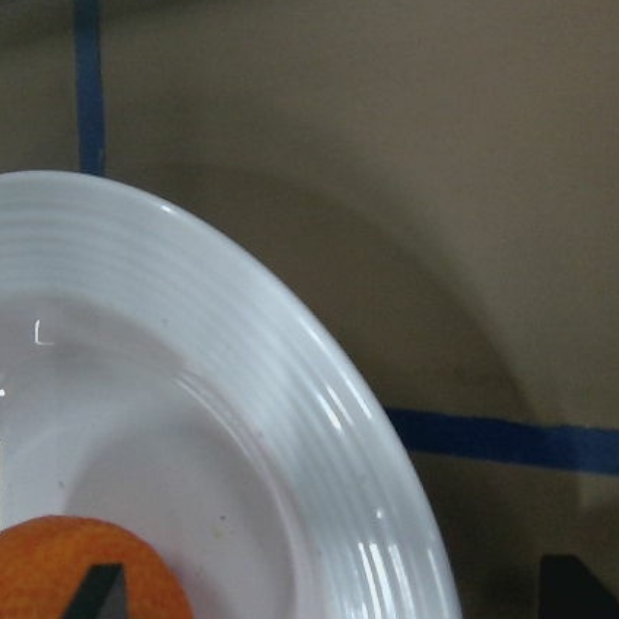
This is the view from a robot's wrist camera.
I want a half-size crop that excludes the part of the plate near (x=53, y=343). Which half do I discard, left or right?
left
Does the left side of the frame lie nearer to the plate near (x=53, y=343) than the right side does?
yes
